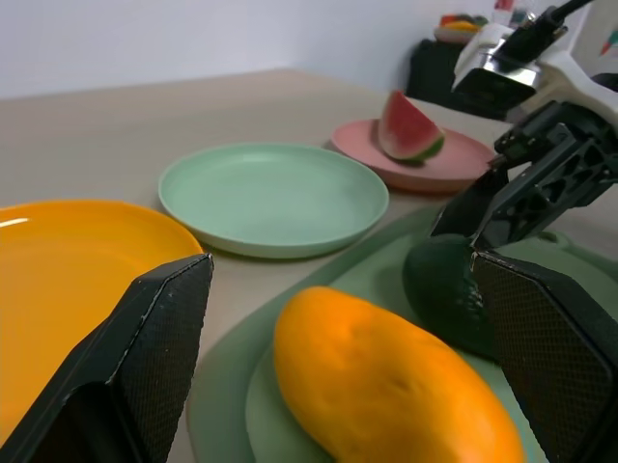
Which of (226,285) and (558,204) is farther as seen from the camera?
(226,285)

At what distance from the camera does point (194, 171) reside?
365 mm

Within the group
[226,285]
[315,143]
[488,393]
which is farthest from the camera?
[315,143]

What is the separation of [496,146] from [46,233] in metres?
0.315

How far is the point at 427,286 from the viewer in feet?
0.631

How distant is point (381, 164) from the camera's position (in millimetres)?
419

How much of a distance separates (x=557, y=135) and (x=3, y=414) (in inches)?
11.59

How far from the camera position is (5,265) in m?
0.241

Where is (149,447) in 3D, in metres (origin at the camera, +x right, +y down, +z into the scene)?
(-0.028, 0.037, 0.064)

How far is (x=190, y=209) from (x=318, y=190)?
11.8 cm

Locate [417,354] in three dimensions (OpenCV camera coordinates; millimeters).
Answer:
(37, 42, 133)

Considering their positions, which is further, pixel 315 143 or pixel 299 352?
pixel 315 143

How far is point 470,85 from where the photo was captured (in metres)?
0.230

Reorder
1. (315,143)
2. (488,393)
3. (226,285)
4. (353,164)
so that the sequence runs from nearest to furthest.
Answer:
(488,393)
(226,285)
(353,164)
(315,143)

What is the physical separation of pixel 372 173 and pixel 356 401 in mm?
261

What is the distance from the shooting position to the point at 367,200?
0.333m

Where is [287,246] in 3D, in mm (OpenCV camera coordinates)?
(-16, 9, 253)

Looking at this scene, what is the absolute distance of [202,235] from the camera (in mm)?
261

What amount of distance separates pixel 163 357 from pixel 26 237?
259 mm

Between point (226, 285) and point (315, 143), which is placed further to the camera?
point (315, 143)

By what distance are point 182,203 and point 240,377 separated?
0.182 metres

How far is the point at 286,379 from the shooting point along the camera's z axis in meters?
0.139

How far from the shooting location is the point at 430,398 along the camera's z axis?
0.119m
